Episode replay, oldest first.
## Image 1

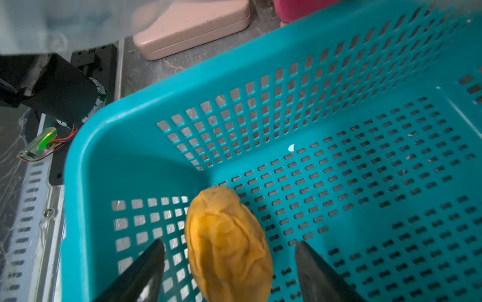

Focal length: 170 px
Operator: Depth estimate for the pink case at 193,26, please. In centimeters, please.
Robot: 22.0 centimetres.
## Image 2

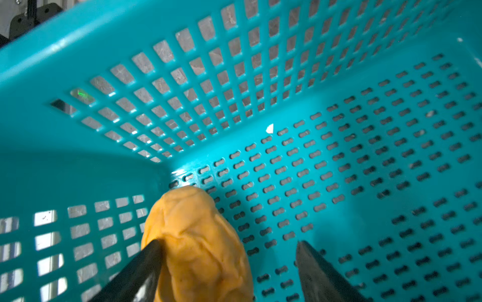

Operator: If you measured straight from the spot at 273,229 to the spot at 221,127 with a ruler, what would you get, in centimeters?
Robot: 8.5 centimetres.
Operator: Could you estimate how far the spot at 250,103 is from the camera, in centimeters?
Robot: 12.5 centimetres.
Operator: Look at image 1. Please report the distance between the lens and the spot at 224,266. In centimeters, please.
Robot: 11.4 centimetres.
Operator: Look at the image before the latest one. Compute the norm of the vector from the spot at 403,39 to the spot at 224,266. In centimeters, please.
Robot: 19.9 centimetres.
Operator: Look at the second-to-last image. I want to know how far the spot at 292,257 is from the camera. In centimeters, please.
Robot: 15.4 centimetres.
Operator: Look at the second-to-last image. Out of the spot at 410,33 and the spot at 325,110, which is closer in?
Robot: The spot at 410,33.
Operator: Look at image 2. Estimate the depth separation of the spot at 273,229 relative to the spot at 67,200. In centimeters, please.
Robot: 3.2 centimetres.
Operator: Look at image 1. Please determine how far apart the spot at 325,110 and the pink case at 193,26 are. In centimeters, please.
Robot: 19.1 centimetres.
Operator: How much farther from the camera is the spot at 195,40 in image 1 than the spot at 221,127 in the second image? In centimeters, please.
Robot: 9.8 centimetres.
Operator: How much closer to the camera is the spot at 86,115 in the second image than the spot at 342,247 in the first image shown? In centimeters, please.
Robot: 6.5 centimetres.
